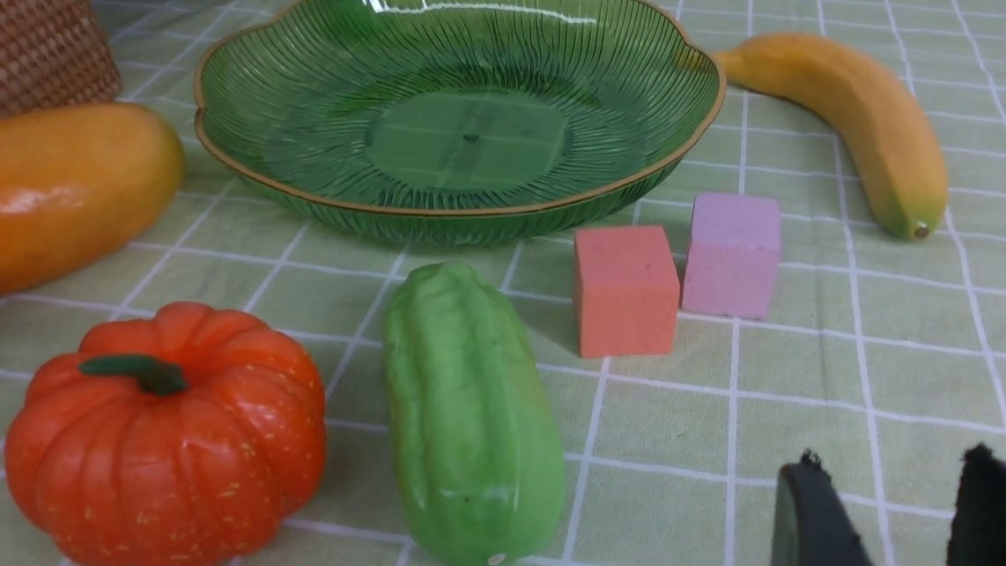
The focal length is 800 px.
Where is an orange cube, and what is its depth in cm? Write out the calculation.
Position in the image: (628, 284)
Edges: (623, 226), (629, 355)
Span in the image = sqrt((629 - 623)^2 + (355 - 226)^2) = 129 px
Physical span: about 4.9 cm
Depth = focal length * physical span / span in the image = 800 * 4.9 / 129 = 30.4 cm
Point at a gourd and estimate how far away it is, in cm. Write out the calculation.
Position in the image: (476, 431)
Edges: (390, 434), (547, 398)
Span in the image = sqrt((547 - 390)^2 + (434 - 398)^2) = 161 px
Physical span: about 4.7 cm
Depth = focal length * physical span / span in the image = 800 * 4.7 / 161 = 23.4 cm
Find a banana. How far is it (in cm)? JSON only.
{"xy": [793, 65], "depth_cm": 43.6}
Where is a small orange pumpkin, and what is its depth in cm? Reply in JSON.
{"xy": [166, 443], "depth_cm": 20.2}
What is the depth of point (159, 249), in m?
0.35
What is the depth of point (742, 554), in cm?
24.3
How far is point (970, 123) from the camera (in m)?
0.44
